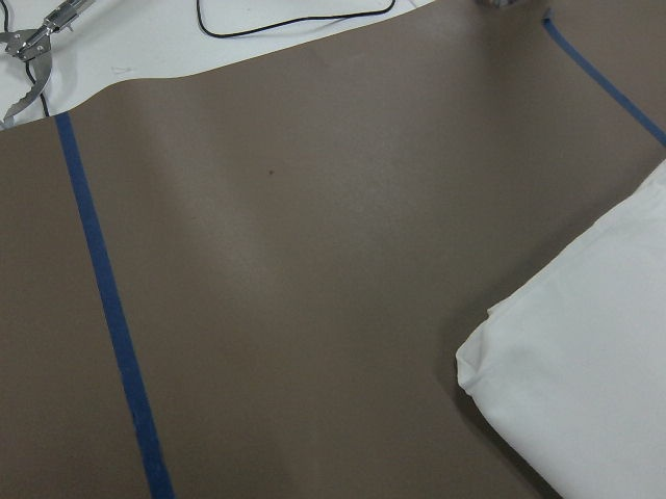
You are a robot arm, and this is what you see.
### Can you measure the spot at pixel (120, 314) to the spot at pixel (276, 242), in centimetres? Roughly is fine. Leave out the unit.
10

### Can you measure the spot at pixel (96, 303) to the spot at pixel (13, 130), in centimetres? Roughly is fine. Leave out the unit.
16

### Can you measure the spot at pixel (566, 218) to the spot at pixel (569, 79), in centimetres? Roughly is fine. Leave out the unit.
14

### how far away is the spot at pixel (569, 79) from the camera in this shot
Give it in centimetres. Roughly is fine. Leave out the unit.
39

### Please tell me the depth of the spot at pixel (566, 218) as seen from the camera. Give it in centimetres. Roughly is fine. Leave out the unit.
32

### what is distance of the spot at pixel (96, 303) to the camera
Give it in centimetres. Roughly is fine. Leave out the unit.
28

